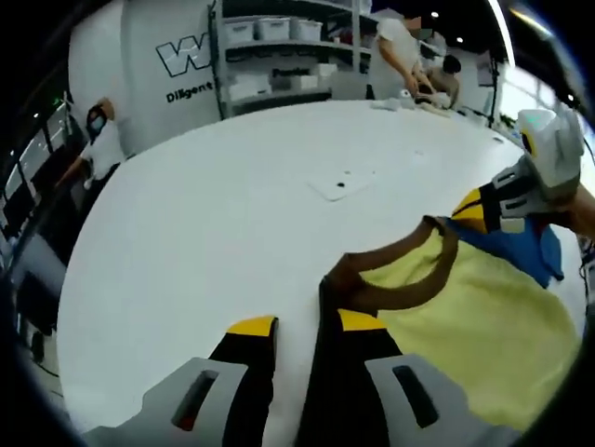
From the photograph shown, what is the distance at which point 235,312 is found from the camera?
134 mm

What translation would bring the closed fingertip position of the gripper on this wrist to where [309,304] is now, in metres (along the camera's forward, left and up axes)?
(0.014, -0.008, -0.011)

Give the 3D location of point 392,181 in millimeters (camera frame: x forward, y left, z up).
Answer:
(257, -130, 59)

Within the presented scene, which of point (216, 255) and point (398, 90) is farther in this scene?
point (398, 90)

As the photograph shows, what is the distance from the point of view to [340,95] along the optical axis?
74.34 inches

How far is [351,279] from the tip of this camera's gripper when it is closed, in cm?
4.0

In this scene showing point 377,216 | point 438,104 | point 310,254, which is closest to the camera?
point 310,254

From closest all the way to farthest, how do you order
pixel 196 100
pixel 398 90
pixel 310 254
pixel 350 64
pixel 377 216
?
pixel 310 254 < pixel 377 216 < pixel 398 90 < pixel 196 100 < pixel 350 64

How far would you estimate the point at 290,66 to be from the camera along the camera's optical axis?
1.977m

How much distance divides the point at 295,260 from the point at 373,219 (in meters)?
0.095

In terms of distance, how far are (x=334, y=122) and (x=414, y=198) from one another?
35.9 cm

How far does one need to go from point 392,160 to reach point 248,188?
0.242 metres

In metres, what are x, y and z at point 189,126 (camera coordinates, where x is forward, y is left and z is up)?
(1.770, 1.266, 1.085)

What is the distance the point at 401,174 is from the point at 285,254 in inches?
8.60

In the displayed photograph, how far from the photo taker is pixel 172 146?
468 mm

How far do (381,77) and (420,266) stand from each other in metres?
1.238

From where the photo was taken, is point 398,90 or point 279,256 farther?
point 398,90

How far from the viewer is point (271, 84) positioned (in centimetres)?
201.5

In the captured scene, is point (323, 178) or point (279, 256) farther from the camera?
point (323, 178)

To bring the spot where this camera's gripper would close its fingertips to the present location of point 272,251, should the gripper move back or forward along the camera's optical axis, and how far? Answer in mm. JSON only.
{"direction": "forward", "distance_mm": 53}

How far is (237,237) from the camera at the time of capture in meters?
0.192

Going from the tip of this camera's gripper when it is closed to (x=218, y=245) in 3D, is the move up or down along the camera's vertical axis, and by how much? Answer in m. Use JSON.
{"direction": "up", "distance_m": 0.028}

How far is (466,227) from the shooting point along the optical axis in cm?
16.6

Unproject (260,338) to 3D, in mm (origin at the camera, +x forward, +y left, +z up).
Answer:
(82, 20, -55)

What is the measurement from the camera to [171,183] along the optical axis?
11.37 inches

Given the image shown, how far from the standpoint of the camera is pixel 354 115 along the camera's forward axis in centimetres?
56.7

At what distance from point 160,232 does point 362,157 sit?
0.323 meters
